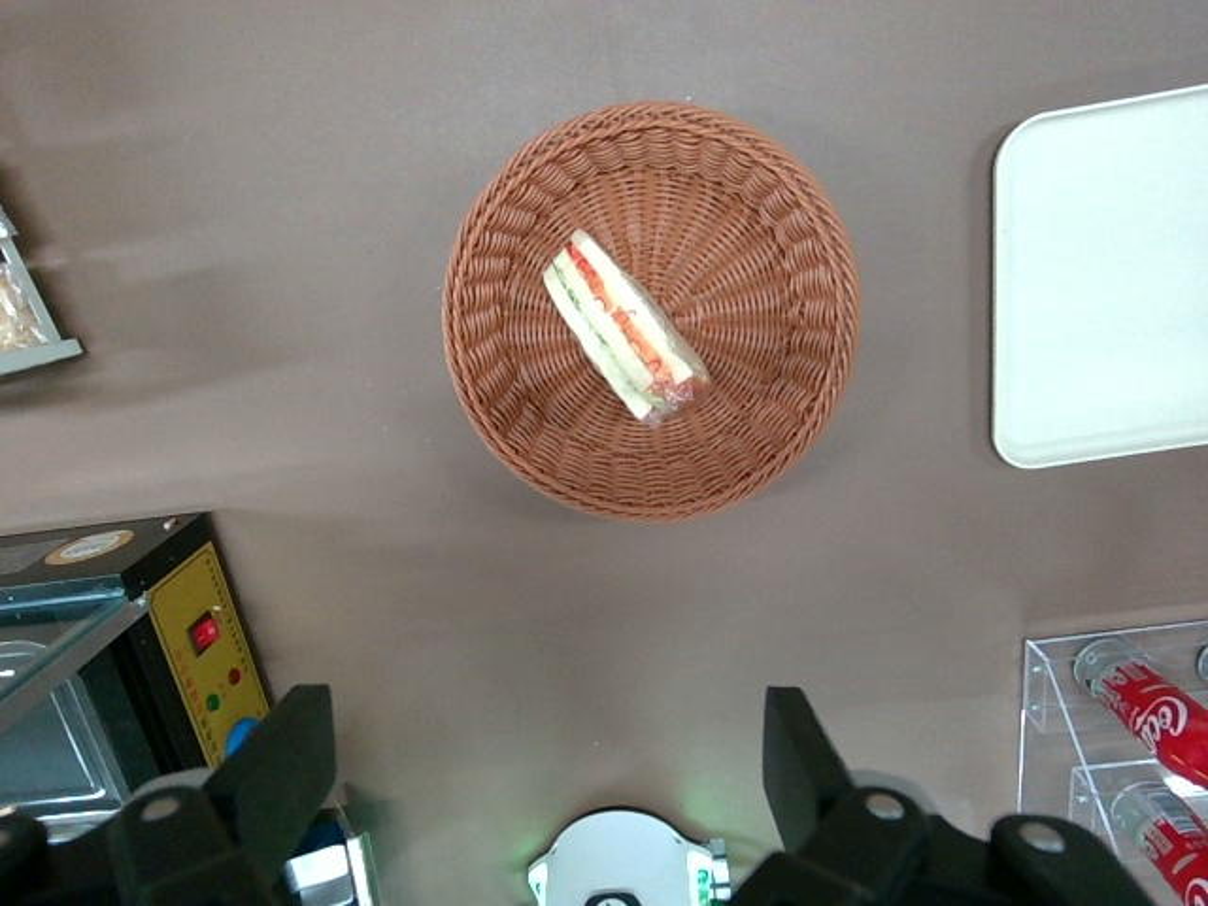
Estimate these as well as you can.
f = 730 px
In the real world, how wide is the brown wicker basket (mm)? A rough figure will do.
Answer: 287 mm
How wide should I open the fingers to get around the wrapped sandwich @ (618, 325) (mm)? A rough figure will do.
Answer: 55 mm
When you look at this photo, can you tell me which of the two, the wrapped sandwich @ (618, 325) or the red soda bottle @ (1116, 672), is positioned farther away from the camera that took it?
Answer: The red soda bottle
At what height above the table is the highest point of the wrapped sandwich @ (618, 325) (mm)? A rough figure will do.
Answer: 131 mm
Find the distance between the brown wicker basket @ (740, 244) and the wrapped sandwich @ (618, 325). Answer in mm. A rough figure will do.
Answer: 126 mm
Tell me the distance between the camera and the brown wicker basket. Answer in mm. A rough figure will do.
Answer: 532 mm
